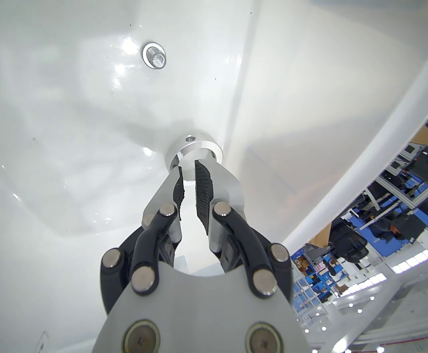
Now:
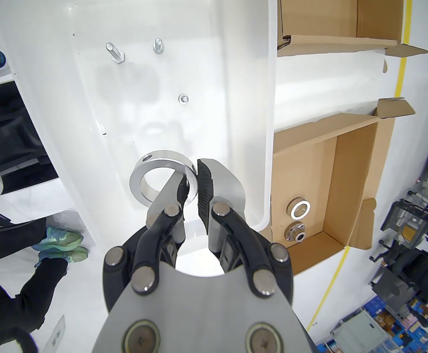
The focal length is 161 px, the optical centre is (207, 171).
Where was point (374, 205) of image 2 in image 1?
hidden
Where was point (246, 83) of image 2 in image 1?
[281, 50]
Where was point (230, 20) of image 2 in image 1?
out of view
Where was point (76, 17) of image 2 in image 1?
out of view
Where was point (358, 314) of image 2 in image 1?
hidden
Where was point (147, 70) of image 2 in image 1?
out of view
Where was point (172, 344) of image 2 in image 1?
on the gripper
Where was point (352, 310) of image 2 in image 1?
hidden
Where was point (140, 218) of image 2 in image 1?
[73, 243]
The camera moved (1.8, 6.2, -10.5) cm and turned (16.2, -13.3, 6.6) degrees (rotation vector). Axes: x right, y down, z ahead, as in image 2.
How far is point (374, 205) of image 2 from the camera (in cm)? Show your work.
Same point in image 1: hidden, so can't triangulate
Depth by eye ~ 46.4 cm
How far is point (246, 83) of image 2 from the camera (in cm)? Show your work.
Same point in image 1: (281, 50)
Lens distortion: too large to triangulate
Depth by eye ~ 22.8 cm
